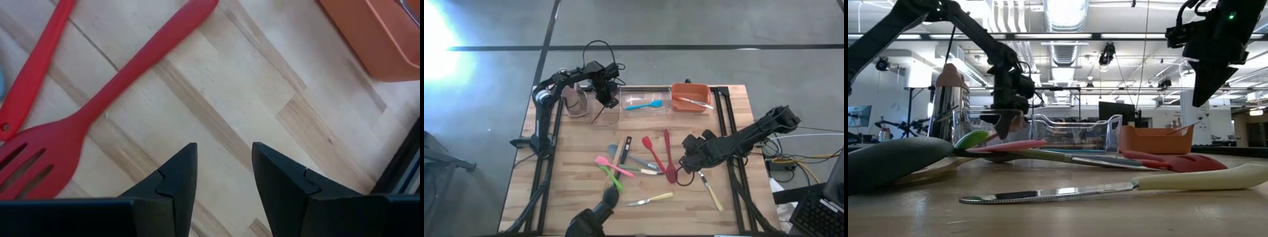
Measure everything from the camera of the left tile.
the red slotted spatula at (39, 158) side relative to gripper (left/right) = left
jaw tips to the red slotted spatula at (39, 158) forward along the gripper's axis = 4.7 centimetres
